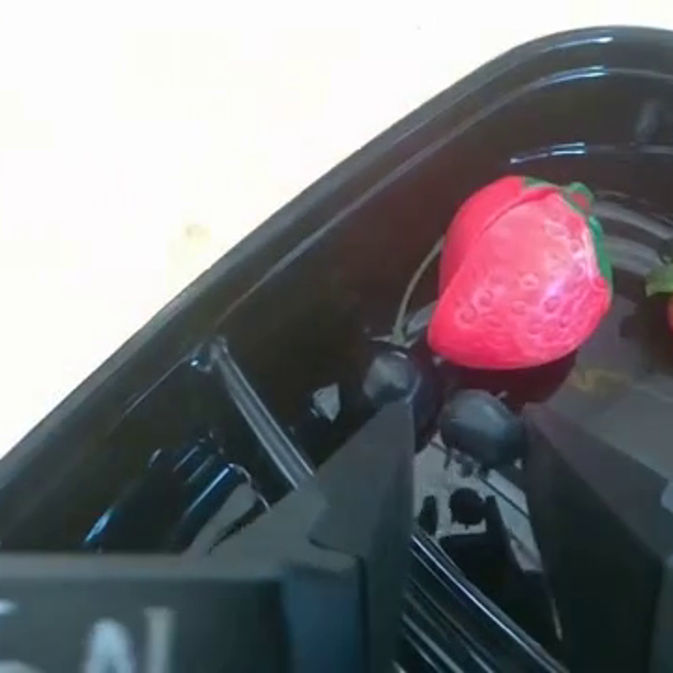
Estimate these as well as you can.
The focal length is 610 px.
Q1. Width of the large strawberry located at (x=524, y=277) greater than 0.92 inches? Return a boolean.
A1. true

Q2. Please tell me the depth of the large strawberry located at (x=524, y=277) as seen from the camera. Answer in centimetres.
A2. The depth is 13.0 centimetres.

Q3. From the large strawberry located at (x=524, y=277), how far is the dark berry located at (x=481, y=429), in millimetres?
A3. It comes to 34 millimetres.

